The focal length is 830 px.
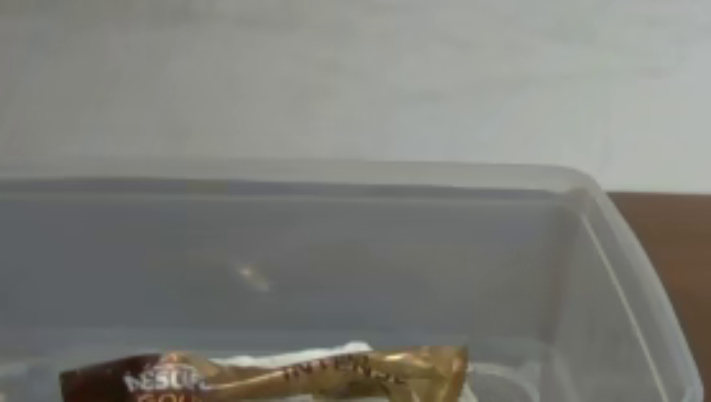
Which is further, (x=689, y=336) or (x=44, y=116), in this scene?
(x=44, y=116)

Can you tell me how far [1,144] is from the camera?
0.647 m

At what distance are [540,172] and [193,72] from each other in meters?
0.311

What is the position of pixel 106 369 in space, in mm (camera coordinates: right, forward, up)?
(-102, 358, -71)

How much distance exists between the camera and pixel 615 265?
12.16 inches

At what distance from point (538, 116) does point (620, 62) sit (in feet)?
0.225

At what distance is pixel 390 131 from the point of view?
24.33 inches

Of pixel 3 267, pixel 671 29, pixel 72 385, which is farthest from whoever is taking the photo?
pixel 671 29

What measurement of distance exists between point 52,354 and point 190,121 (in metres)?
0.243

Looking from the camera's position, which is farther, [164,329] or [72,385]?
[164,329]

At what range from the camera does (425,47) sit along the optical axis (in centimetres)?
59.0

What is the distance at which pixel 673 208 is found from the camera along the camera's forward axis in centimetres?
59.2

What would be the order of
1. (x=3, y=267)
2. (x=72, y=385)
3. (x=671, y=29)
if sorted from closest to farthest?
(x=72, y=385)
(x=3, y=267)
(x=671, y=29)

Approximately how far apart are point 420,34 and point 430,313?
0.244 meters

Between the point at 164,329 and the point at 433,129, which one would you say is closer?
the point at 164,329

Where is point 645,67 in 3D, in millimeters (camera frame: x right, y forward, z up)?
(207, 582, 95)

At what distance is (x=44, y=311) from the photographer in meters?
0.424

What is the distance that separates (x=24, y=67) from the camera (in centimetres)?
62.1

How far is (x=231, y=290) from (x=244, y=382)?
0.071 m

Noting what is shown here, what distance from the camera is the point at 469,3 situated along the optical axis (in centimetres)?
57.6

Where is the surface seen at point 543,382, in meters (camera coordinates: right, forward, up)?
(0.092, 0.392, -0.089)

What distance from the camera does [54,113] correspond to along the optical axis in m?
0.633

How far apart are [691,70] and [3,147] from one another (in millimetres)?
499
